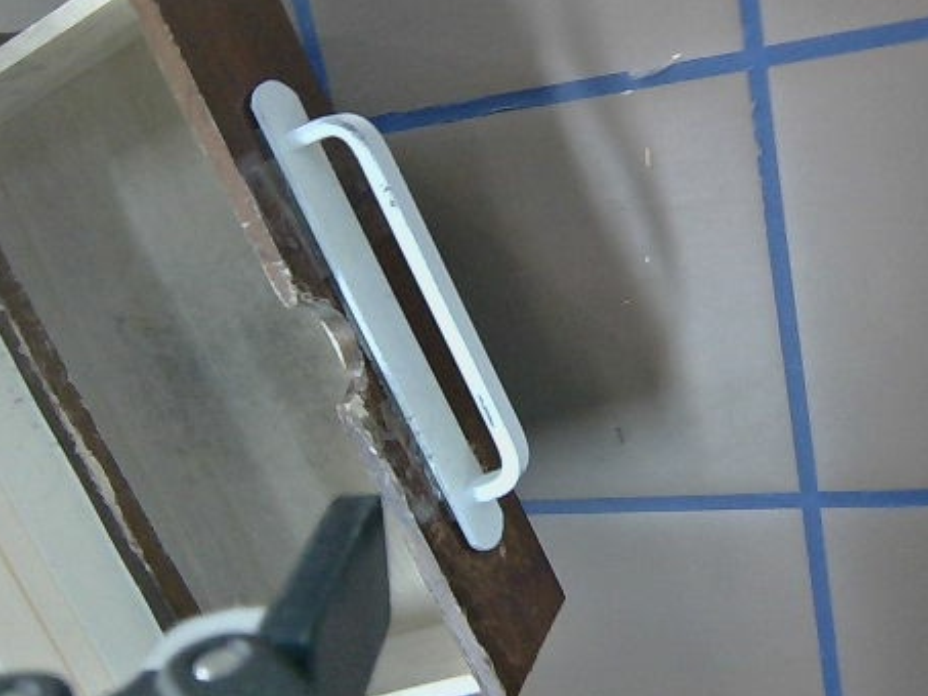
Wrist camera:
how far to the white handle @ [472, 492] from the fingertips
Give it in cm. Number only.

23.5

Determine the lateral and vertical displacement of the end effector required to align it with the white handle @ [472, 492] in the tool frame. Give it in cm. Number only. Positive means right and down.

[-6.9, 9.2]

